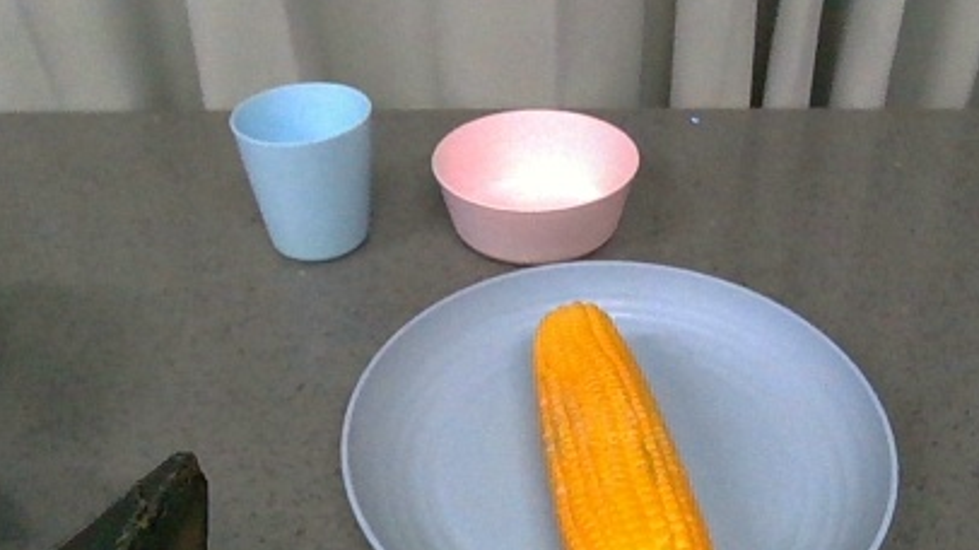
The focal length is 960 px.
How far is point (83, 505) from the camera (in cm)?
39.8
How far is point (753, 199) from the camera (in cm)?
59.7
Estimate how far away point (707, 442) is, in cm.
41.4
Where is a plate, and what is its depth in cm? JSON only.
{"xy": [775, 418], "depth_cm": 42.3}
